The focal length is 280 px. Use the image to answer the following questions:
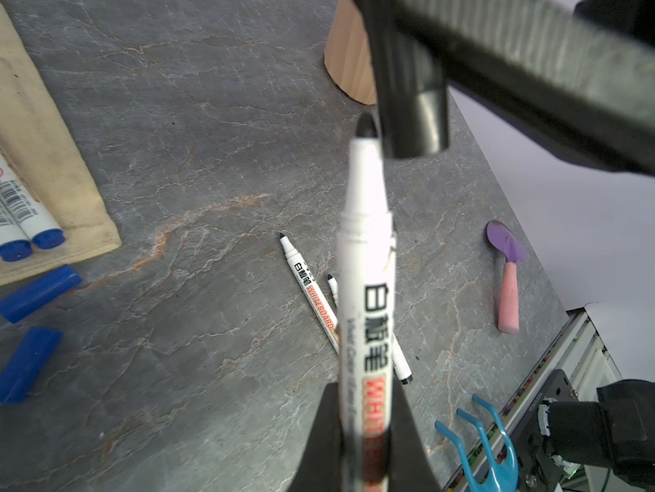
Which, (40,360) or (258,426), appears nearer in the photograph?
(40,360)

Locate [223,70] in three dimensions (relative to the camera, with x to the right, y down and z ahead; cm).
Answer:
(-11.0, -17.8, 31.1)

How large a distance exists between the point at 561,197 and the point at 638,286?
20.1 centimetres

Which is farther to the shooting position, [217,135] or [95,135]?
[217,135]

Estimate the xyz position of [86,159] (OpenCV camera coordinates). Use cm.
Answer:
(-17.4, -5.9, 22.1)

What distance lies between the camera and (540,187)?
518 mm

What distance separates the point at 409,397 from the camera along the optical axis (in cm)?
26.6

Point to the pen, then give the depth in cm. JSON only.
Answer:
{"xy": [365, 263], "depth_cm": 5.4}

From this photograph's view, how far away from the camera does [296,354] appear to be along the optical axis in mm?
234

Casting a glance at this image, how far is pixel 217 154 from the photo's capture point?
0.27m

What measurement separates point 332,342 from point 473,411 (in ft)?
0.63

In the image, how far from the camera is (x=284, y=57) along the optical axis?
36.7 cm

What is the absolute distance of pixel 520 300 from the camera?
420 millimetres

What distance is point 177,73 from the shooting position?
0.928 feet

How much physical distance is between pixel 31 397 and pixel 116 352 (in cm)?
3.7

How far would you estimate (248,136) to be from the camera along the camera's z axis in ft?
0.96

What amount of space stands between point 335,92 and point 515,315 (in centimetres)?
38.4

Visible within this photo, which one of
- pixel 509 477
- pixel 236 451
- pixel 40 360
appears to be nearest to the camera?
pixel 40 360

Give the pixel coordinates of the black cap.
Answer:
[420, 123]
